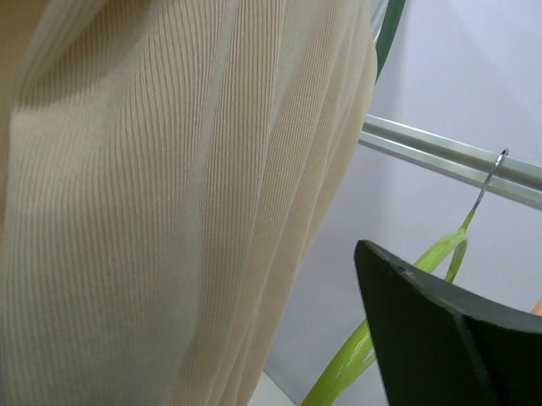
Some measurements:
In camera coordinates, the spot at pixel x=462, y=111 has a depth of 623 mm.
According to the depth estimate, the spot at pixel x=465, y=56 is 637 mm from the camera.
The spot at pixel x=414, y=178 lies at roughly 653 mm from the camera.
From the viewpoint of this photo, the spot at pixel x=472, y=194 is 591 mm away.
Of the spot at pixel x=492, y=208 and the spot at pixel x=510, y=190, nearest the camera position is the spot at pixel x=510, y=190.
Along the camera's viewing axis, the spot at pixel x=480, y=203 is 579 mm out.
